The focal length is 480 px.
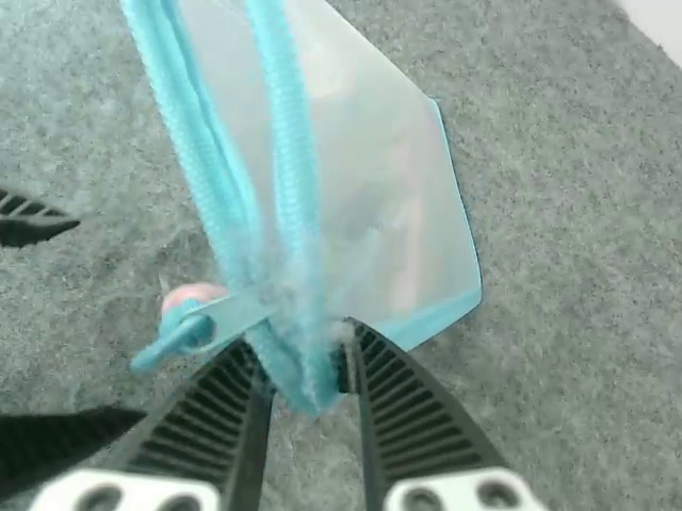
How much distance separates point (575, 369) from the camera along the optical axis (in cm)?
27.7

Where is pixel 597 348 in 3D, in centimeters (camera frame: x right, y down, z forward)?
(14.5, 5.4, 28.3)

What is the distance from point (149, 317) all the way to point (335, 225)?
11.0 cm

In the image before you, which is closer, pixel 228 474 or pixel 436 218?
pixel 228 474

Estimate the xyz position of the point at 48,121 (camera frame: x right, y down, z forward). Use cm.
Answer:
(-17.2, -7.6, 27.4)

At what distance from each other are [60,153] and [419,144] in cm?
20.9

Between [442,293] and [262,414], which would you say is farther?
[442,293]

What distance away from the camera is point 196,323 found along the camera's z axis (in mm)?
104

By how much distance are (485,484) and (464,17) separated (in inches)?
13.40

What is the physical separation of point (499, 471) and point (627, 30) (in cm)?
38.6

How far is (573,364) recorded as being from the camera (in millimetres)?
278

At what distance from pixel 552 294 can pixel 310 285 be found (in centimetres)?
21.5

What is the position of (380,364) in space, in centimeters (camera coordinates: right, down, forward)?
(0.7, 2.6, 11.5)

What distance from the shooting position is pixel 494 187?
0.30 meters

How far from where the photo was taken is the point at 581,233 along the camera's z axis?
30.3cm

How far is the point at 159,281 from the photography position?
0.26 metres

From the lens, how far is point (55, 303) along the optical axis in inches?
9.81

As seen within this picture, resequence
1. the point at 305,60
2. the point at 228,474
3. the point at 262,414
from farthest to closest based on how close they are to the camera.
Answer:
the point at 305,60 → the point at 262,414 → the point at 228,474

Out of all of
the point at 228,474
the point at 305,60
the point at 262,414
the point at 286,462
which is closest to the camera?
the point at 228,474

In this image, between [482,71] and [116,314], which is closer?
[116,314]

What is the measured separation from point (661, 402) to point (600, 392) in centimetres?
3.9

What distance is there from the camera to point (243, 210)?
0.11 m

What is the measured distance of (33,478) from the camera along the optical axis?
0.12m
